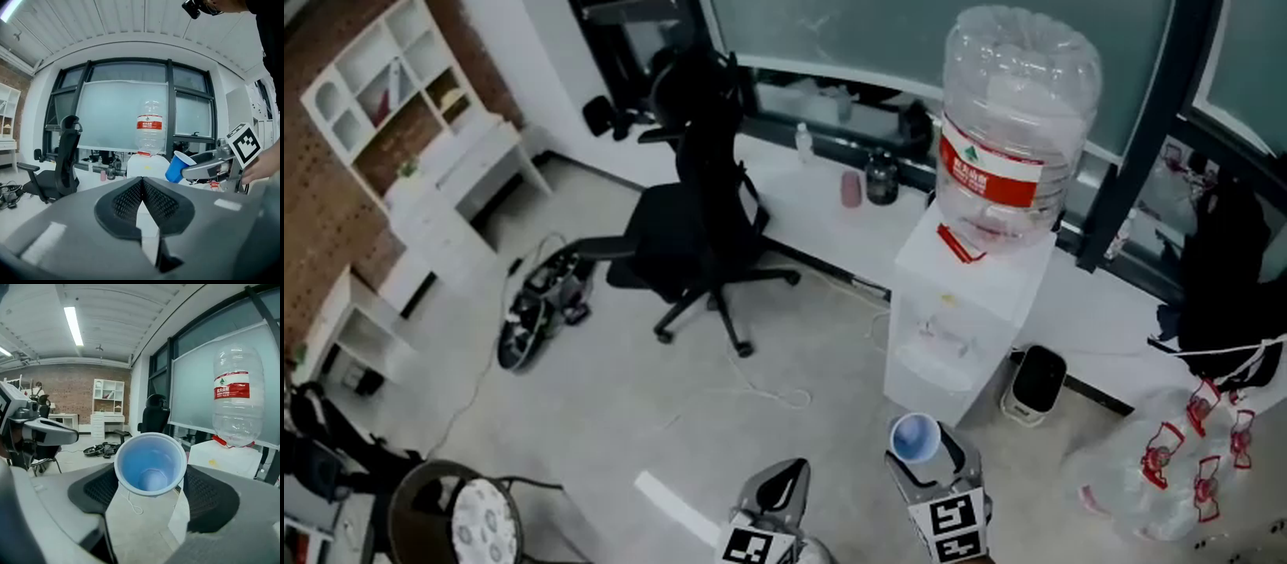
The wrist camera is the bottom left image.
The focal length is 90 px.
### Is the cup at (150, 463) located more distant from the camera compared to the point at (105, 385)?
No

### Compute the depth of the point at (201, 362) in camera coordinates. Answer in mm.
About 935 millimetres

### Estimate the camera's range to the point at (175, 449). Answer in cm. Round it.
About 9 centimetres

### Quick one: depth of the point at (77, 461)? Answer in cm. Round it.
About 145 centimetres

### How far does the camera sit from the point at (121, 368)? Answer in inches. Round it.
About 119 inches

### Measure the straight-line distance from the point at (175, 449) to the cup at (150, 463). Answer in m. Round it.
About 0.04 metres

